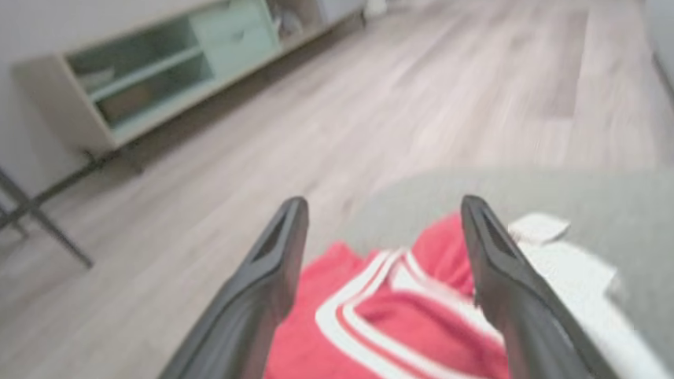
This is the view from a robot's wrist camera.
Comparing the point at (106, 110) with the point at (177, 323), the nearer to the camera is the point at (177, 323).
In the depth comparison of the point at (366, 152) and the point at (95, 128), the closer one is the point at (366, 152).
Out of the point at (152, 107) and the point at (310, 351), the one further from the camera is the point at (152, 107).
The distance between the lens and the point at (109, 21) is 1.76 meters.
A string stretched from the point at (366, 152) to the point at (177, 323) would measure 0.68 meters.
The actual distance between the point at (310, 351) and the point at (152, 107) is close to 1.82 meters.
